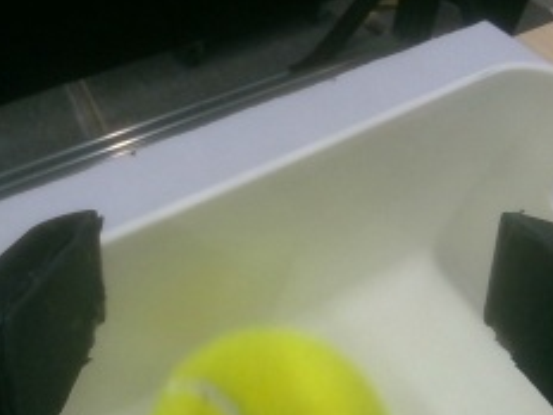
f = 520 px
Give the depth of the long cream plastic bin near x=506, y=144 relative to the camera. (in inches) It's 7.1 inches away.
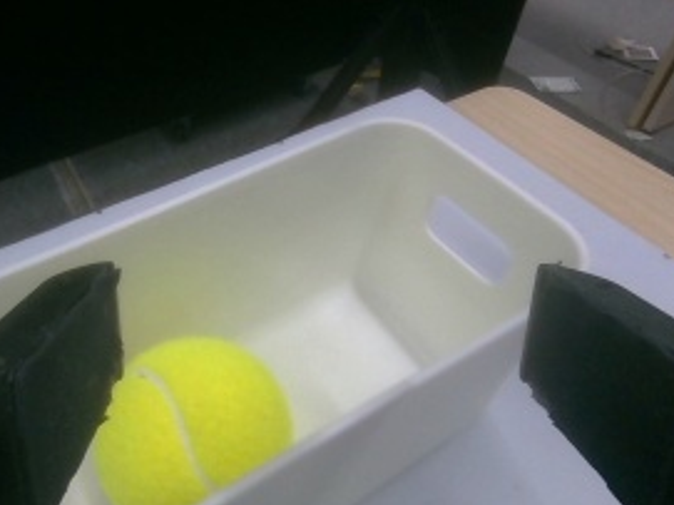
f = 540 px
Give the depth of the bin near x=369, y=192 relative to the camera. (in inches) It's 9.2 inches away.
